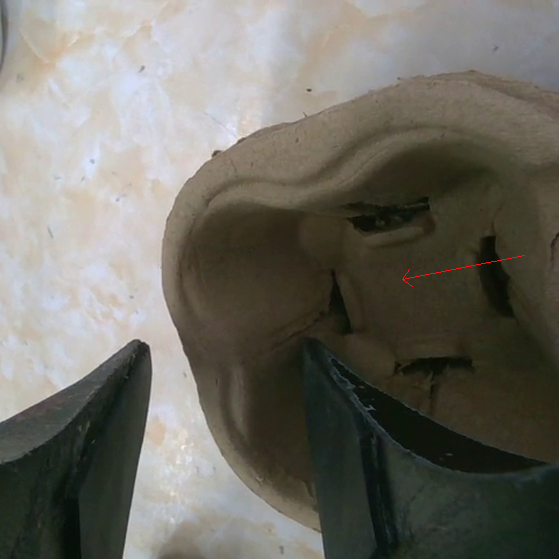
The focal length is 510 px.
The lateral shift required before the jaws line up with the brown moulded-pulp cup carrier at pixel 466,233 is 6.0 centimetres right.
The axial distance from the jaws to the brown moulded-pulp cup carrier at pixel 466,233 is 0.8 centimetres.
